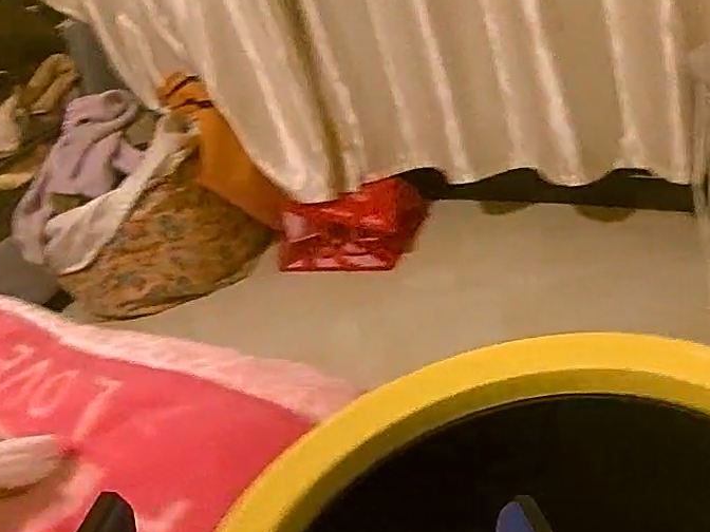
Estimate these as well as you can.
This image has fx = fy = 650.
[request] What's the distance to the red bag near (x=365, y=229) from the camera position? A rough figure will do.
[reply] ~151 cm
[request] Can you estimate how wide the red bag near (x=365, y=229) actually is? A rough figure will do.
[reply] ~19 cm
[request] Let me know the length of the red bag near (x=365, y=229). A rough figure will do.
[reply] ~34 cm
